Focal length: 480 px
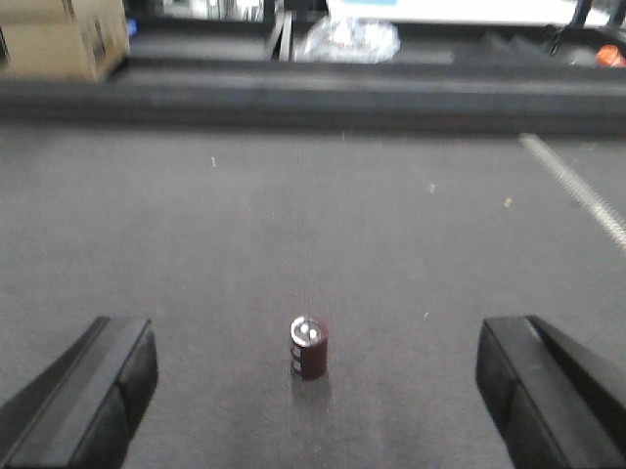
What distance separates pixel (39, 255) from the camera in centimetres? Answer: 53.4cm
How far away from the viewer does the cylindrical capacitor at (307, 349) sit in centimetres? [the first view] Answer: 38.5cm
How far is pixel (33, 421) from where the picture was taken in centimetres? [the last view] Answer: 7.6cm
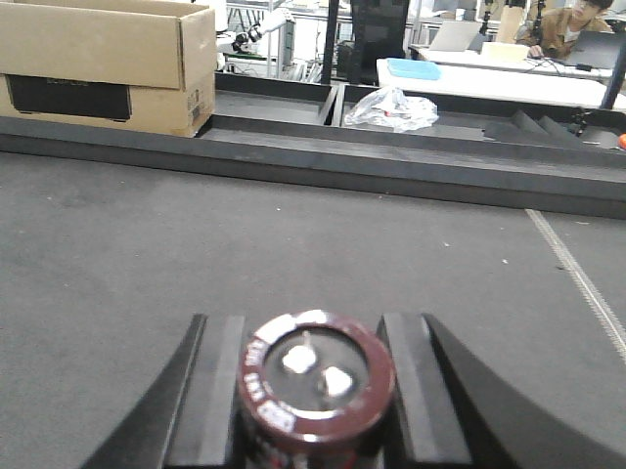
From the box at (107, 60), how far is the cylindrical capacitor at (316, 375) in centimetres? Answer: 96.4cm
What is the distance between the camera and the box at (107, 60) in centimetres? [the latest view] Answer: 91.3cm
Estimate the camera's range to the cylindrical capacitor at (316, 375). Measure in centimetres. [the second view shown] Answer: 8.8cm
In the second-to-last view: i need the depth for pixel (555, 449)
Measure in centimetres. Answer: 7.6cm
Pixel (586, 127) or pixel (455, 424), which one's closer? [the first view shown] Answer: pixel (455, 424)
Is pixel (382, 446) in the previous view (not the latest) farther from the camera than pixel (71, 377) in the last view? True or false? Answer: false
